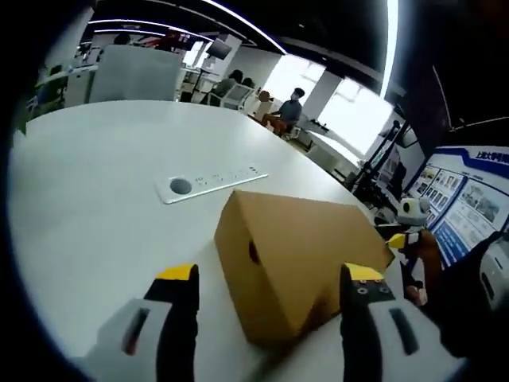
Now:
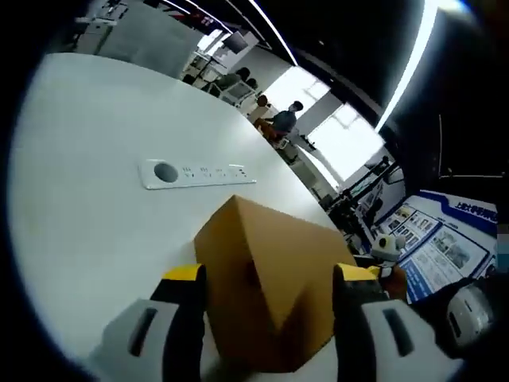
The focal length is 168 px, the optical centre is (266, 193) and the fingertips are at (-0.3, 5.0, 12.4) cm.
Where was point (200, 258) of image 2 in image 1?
[220, 251]
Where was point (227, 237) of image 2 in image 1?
[235, 230]
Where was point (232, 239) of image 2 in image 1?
[239, 230]
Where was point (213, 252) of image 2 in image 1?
[228, 245]
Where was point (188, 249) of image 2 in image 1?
[211, 246]
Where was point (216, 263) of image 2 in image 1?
[232, 254]
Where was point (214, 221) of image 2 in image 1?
[223, 217]
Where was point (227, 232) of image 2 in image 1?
[234, 225]
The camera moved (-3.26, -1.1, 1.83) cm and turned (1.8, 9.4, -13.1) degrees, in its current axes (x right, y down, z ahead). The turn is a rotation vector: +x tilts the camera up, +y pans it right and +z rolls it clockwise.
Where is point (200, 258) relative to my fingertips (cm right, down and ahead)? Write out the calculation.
In image 1: (220, 251)
Lens distortion: too large to triangulate
Estimated depth ≈ 16.4 cm
Right of the camera ≈ -7.3 cm
Down from the camera ≈ 7.1 cm
From the fingertips = (right, down, depth) − fingertips = (-7.3, 7.1, 16.4) − (-0.3, 5.0, 12.4) = (-7.0, 2.1, 4.0) cm
Is that point where the fingertips would close? no
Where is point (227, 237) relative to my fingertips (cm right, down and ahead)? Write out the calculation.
In image 1: (235, 230)
Lens distortion: small
Without the rotation = (235, 230) rotated by (-1.8, -9.4, 13.1) degrees = (196, 226)
Parallax in x = 196 − 227 = -31 px
Pixels from centre = 196 − 266 = -70 px
Depth = (focal length × move right − pixels from centre × move ahead) ÷ parallax = (168 × (-3.26) − (-70) × 1.83) ÷ (-31) = (-547.68 − (-128.1)) ÷ (-31) = -419.58 ÷ (-31) = 13.5 cm
Right of the camera ≈ -3.3 cm
Down from the camera ≈ 3.7 cm
From the fingertips = (right, down, depth) − fingertips = (-3.3, 3.7, 13.5) − (-0.3, 5.0, 12.4) = (-3.0, -1.3, 1.1) cm
Is that point where the fingertips would close? maybe
